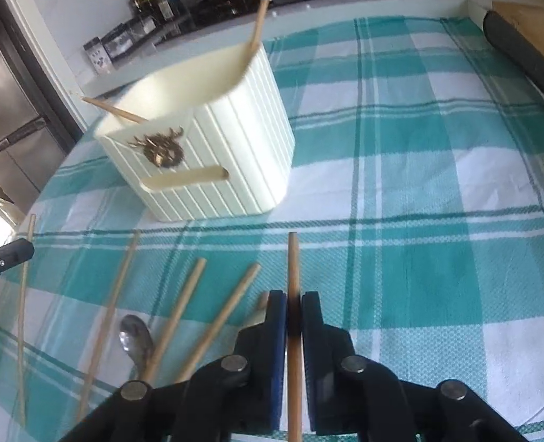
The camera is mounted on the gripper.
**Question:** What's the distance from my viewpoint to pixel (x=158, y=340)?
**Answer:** That's 0.250 m.

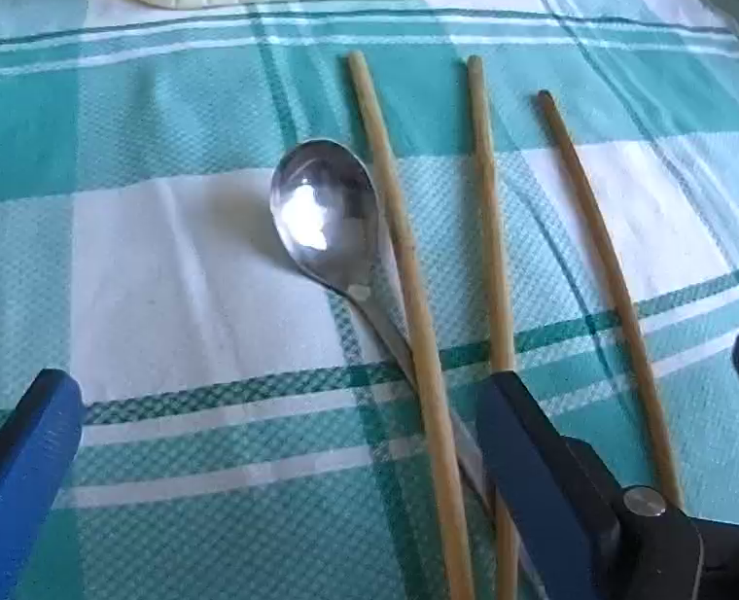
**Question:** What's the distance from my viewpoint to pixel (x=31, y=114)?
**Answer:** That's 0.189 m.

